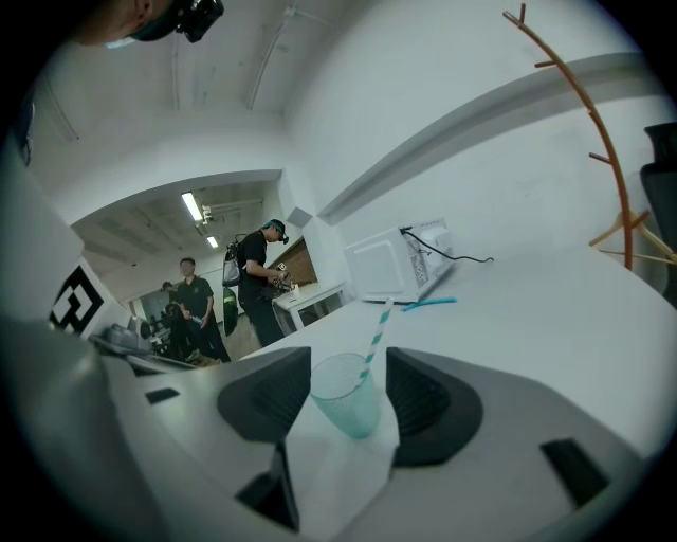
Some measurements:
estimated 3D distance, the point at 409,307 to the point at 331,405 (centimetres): 41
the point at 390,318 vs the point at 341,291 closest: point at 390,318
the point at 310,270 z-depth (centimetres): 252
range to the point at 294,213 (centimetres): 162
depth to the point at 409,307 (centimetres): 47
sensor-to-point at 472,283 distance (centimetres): 47
